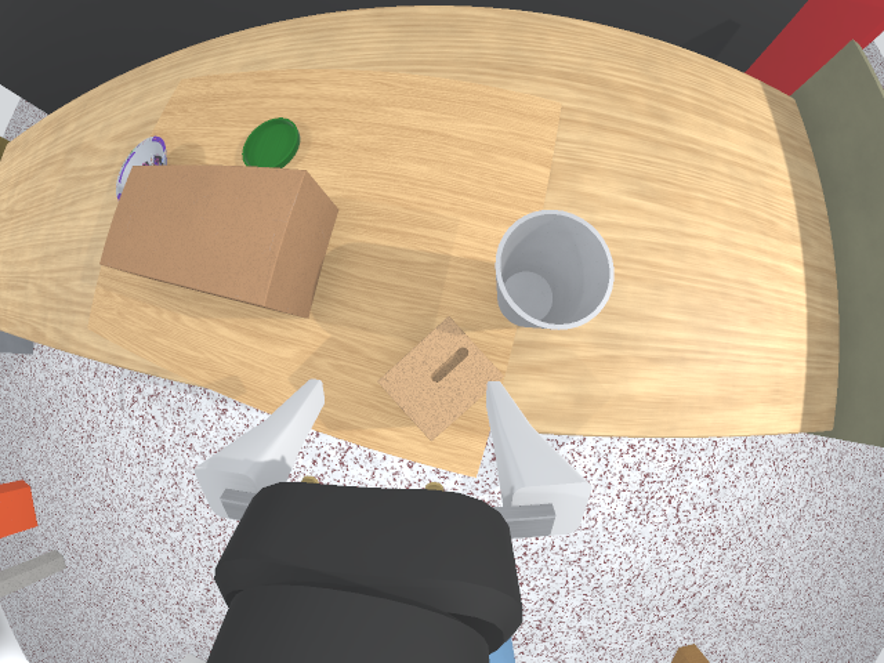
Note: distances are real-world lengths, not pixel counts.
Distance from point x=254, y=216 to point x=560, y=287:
251mm
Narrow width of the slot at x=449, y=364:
8mm
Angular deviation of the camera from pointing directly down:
5°
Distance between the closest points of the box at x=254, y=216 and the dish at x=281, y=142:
29mm
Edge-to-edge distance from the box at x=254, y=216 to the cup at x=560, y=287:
154mm
